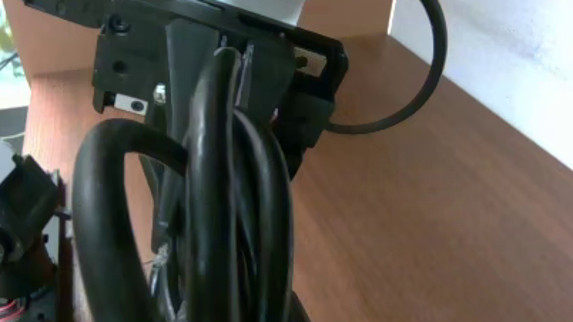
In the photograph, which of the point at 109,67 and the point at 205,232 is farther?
the point at 109,67

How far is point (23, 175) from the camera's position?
1.343ft

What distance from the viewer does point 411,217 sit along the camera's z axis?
2.093 ft

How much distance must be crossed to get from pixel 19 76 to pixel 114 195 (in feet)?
9.001

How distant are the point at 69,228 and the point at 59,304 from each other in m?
0.133

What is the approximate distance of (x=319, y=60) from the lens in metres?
0.200

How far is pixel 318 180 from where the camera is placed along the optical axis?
2.245 ft

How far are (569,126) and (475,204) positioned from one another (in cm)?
21.7

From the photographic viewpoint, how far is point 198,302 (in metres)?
0.073

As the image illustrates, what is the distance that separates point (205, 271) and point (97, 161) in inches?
0.97

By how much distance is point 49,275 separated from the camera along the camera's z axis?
18.69 inches

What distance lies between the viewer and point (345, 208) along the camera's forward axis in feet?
2.104

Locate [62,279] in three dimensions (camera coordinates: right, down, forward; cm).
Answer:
(-25.7, 13.6, 51.6)

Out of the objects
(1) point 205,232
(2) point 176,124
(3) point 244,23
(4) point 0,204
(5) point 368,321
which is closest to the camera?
(1) point 205,232

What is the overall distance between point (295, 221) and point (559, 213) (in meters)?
0.368

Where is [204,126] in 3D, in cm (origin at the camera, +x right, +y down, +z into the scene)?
(-1.5, -0.7, 8.6)

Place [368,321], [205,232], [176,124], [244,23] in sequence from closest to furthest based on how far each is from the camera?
[205,232] → [176,124] → [244,23] → [368,321]

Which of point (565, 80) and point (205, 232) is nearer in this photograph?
point (205, 232)

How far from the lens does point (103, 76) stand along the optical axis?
0.193 m

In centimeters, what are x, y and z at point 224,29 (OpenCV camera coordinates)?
(-2.3, -4.8, 16.7)

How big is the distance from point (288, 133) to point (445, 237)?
1.517ft

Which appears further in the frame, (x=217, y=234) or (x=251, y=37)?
(x=251, y=37)

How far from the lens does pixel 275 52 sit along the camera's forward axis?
16.8cm
